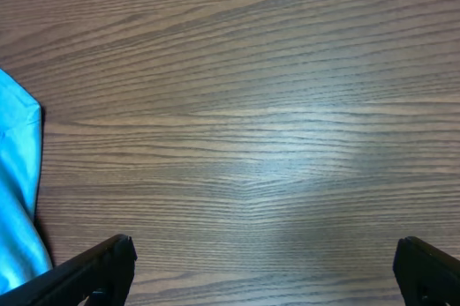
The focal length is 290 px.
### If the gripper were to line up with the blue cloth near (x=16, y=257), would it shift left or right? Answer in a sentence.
With respect to the fingers, the blue cloth is located on the left.

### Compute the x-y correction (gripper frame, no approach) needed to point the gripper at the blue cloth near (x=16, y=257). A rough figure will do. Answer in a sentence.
Aligning the claw with the blue cloth near (x=16, y=257) in the gripper frame takes 264 millimetres to the left and 162 millimetres down.

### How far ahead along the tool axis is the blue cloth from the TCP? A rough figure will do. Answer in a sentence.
Measured along the approach axis, the fingertips are short of the blue cloth by 151 millimetres.

